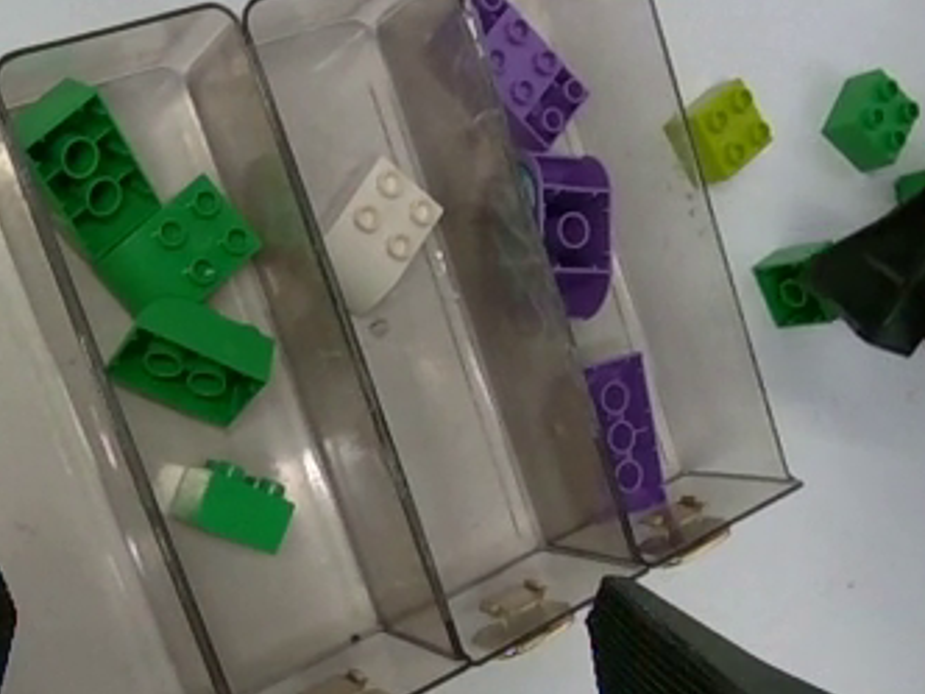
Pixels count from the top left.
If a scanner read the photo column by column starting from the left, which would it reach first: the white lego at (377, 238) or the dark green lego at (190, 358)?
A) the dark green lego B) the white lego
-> A
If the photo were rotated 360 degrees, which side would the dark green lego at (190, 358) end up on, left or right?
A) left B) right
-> A
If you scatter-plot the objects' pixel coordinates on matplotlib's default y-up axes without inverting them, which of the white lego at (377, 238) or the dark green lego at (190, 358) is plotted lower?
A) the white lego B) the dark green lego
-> A
